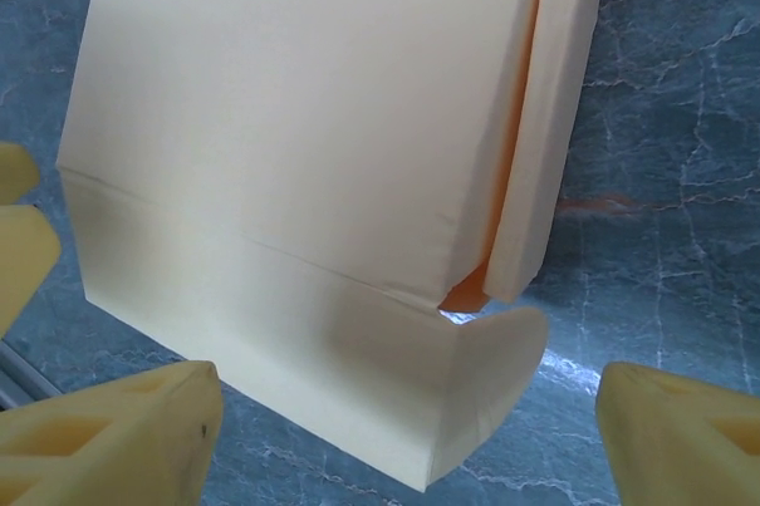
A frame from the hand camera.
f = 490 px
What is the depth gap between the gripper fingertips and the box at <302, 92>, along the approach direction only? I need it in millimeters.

45

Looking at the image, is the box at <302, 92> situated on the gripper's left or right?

left

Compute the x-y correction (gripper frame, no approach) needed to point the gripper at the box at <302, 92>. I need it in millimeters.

left: 25, up: 45

